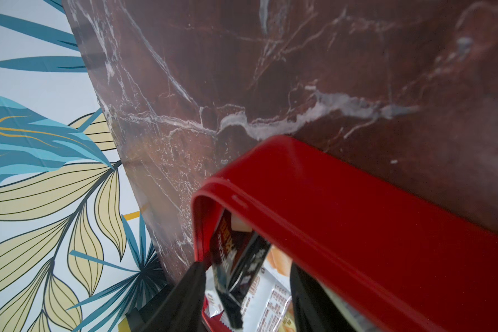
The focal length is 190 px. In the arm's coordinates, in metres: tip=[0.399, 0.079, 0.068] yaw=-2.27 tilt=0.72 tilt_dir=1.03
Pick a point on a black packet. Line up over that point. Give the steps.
Black packet: pixel (238, 260)
Where the gripper would land: (247, 270)
Error right in the image ≈ -0.006 m
Error up in the image ≈ 0.003 m
Image right, in the arm's axes = (cos(yaw), sin(yaw)) = (cos(-2.27), sin(-2.27)) = (-0.644, -0.765)
Image up, in the arm's axes = (-sin(yaw), cos(yaw)) = (0.765, -0.644)
Move = error right × image right + error up × image up = -0.006 × (-0.644, -0.765) + 0.003 × (0.765, -0.644) = (0.006, 0.003) m
Target = tip + move = (0.399, 0.079) + (0.006, 0.003) = (0.405, 0.082) m
Distance to move = √(0.006² + 0.003²) = 0.007 m
Lined up already (within 0.02 m)? 0.007 < 0.02, so yes
